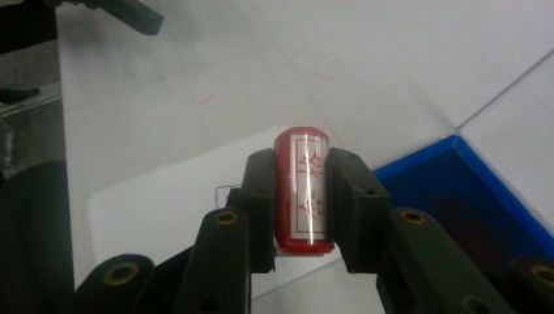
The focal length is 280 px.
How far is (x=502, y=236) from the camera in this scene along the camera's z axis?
165 millimetres

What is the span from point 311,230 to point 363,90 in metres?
0.182

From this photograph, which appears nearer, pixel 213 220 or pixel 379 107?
pixel 213 220

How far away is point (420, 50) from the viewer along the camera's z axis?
261 millimetres

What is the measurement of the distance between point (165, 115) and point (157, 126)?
0.011 metres

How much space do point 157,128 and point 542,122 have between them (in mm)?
303

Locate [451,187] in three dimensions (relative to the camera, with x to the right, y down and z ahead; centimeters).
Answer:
(11.2, 1.9, 18.0)

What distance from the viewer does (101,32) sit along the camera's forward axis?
0.287 meters

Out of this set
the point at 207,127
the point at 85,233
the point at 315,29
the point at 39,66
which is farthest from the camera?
the point at 39,66

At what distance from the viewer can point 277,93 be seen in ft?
0.795

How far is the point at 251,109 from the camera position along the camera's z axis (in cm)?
23.5

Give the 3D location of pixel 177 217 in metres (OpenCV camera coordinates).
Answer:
(-0.066, 0.041, 0.191)

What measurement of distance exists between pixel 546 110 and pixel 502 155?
0.063 meters

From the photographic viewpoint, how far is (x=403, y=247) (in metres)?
0.062

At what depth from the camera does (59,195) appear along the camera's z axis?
28.4 centimetres

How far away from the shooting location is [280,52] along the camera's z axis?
266 mm

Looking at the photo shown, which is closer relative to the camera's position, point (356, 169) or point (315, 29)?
point (356, 169)

